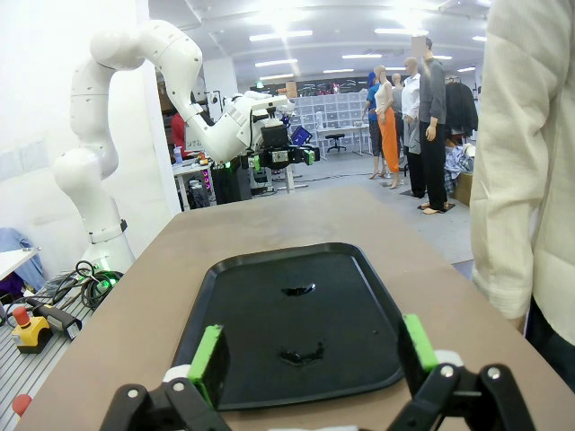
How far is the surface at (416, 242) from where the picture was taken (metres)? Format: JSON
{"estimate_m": 0.514}

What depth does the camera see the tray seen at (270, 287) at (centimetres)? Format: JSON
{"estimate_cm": 46.1}

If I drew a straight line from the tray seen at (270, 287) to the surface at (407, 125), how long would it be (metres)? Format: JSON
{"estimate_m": 3.587}

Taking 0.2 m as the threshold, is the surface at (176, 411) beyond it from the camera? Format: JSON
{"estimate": false}

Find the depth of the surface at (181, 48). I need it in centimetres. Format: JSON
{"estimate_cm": 61.6}

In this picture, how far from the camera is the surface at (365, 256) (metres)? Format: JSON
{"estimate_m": 0.475}

